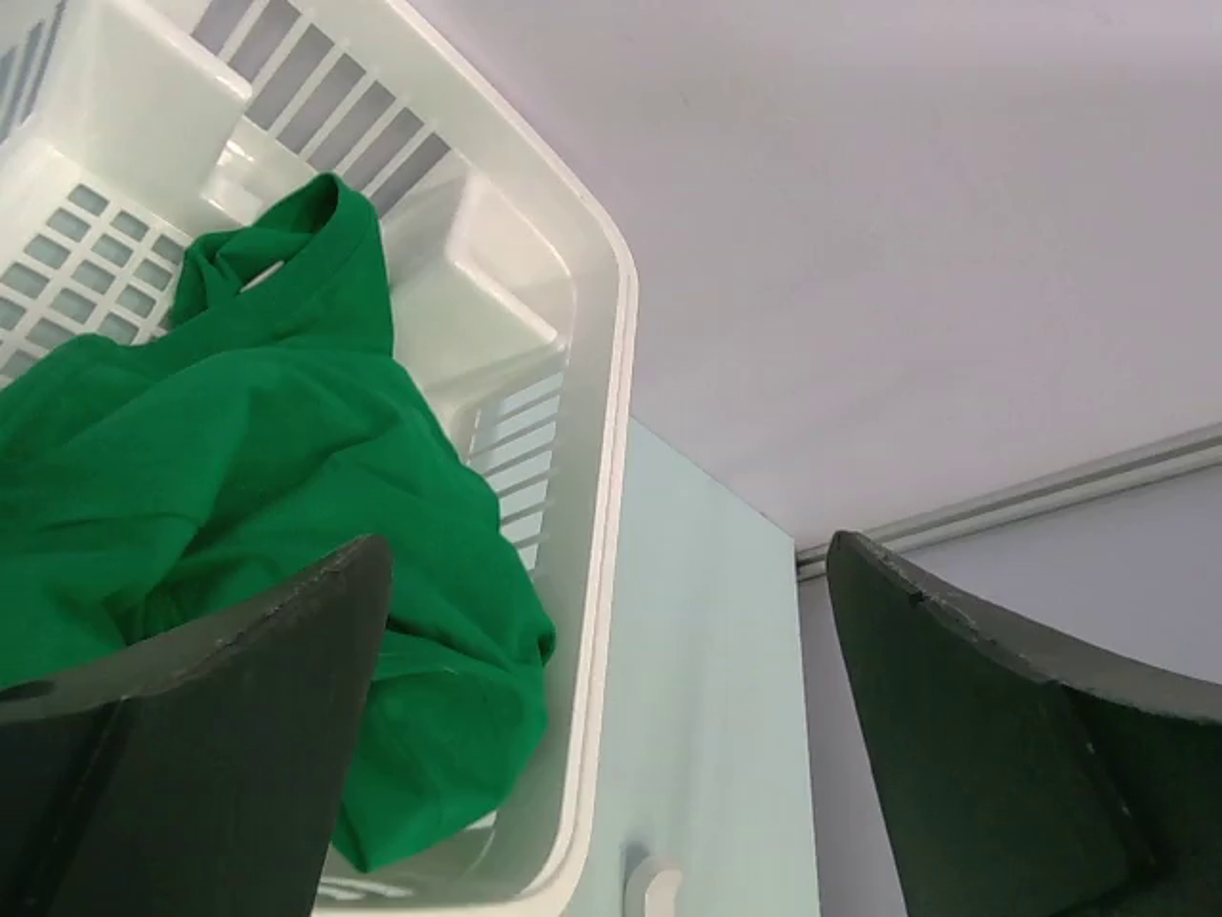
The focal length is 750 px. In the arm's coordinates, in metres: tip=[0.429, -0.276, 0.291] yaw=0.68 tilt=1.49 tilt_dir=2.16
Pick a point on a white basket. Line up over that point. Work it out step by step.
White basket: pixel (159, 119)
Going straight down, the gripper lands at: (107, 747)
Error right in the picture ≈ -0.088 m, after correcting for the viewing angle (in raw pixels, the point is right of the landing spot)
Error up in the picture ≈ 0.262 m
Picture right, in the arm's axes = (cos(yaw), sin(yaw)) = (cos(0.68), sin(0.68)) = (0.778, 0.629)
Picture up, in the arm's axes = (-sin(yaw), cos(yaw)) = (-0.629, 0.778)
Move = error right × picture right + error up × picture up = -0.088 × (0.778, 0.629) + 0.262 × (-0.629, 0.778) = (-0.233, 0.148) m
Target = tip + move = (0.429, -0.276) + (-0.233, 0.148) = (0.196, -0.128) m
Length of the move = √((-0.233)² + 0.148²) = 0.276 m
Lined up already (within 0.02 m)? 0.276 ≥ 0.02, so no
